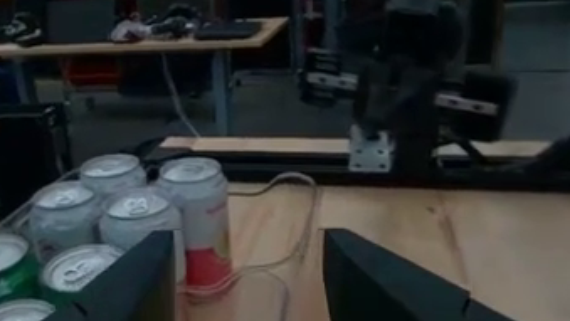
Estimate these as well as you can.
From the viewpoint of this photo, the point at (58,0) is two hundred ninety centimetres away.
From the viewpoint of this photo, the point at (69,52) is two hundred sixty-five centimetres away.
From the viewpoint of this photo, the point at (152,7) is three hundred twenty-two centimetres away.
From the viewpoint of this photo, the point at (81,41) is two hundred seventy-nine centimetres away.
